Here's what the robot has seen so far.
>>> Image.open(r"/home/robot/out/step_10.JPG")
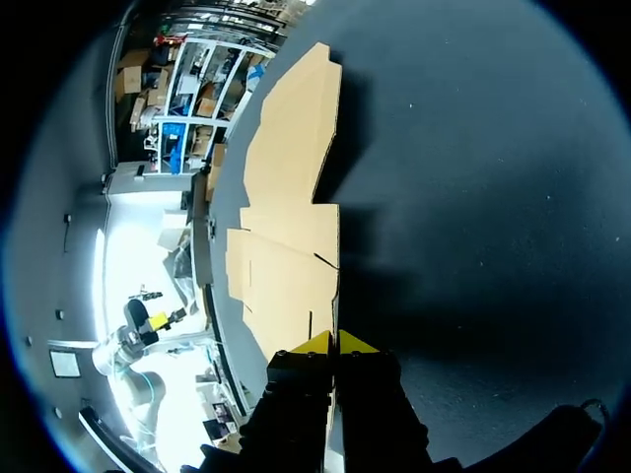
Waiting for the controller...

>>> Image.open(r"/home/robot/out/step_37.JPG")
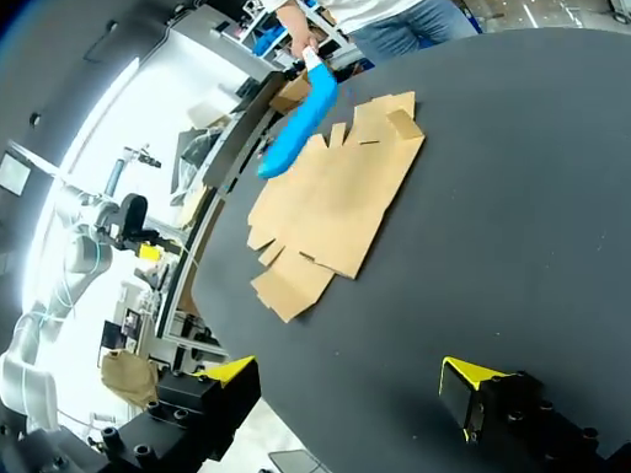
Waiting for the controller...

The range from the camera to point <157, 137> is 270.8cm.
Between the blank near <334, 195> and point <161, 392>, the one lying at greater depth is the blank near <334, 195>.
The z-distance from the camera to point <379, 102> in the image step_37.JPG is 36.9cm.
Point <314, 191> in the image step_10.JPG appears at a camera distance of 16.4cm.
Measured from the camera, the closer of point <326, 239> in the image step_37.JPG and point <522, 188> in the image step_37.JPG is point <522, 188> in the image step_37.JPG.
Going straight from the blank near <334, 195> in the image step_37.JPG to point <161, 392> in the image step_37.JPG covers 33.9cm.
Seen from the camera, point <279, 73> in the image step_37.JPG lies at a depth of 210.3cm.
